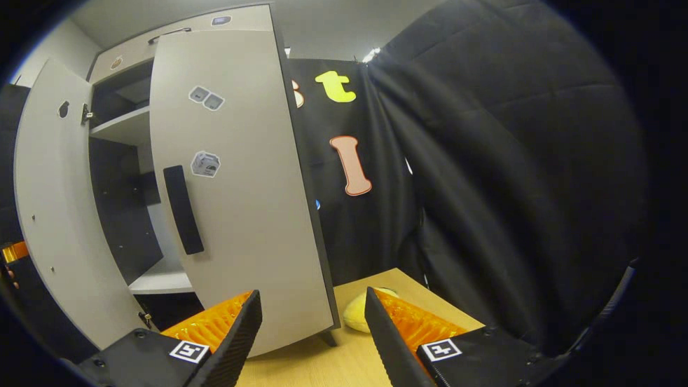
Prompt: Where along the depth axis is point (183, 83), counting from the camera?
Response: 0.283 m

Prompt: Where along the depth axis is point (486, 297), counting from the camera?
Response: 0.724 m

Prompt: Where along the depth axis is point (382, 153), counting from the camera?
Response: 1.103 m

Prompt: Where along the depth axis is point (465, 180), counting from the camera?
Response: 0.826 m

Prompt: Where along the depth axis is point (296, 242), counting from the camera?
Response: 0.407 m

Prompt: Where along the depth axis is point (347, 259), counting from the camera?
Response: 0.963 m

